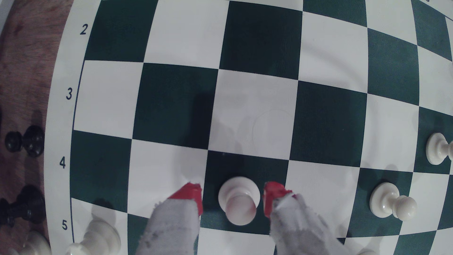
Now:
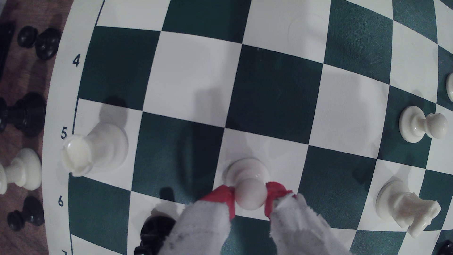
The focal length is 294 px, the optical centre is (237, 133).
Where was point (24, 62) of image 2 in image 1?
[16, 153]
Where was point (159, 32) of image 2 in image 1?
[132, 137]
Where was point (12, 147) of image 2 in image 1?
[22, 228]
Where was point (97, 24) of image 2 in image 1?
[75, 125]
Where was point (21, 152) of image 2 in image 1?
[30, 235]
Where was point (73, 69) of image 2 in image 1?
[62, 168]
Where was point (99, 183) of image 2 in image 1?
out of view
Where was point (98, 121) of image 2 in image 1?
[92, 217]
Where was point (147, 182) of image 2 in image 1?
out of view
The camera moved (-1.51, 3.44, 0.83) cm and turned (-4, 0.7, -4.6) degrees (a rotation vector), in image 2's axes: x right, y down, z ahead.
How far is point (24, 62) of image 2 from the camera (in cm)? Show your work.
Same point in image 1: (16, 153)
Lens distortion: too large to triangulate
Estimated depth ≈ 11.9 cm
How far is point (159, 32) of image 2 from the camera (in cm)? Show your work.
Same point in image 1: (132, 137)
Lens distortion: too large to triangulate
Estimated depth ≈ 12.0 cm
